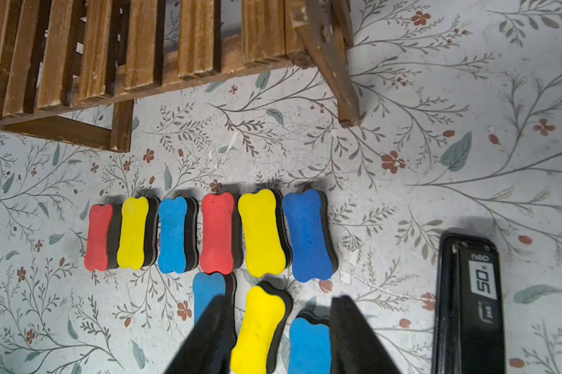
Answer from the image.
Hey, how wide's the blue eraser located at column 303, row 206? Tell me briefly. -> About 0.034m across.
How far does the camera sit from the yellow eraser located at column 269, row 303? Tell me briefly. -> Maybe 0.253m.
